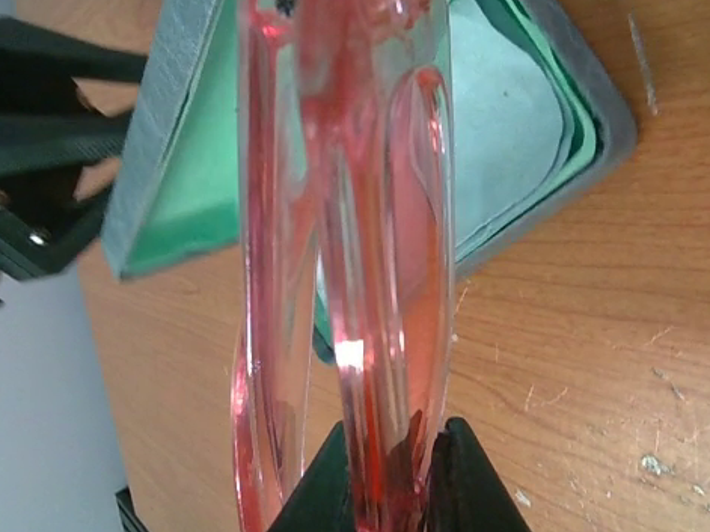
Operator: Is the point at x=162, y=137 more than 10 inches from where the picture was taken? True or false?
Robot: false
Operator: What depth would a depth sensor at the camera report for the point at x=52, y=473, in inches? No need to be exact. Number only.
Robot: 28
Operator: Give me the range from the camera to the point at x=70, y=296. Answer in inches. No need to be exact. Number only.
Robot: 28
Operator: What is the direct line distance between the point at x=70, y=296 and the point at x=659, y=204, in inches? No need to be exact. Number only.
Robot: 27
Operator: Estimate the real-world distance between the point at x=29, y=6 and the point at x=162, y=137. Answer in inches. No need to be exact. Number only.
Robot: 20
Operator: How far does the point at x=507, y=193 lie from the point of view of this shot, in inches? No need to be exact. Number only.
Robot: 6
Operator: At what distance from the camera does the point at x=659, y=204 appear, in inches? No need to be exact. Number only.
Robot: 5
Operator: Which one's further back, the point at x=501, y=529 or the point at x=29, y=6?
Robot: point at x=29, y=6
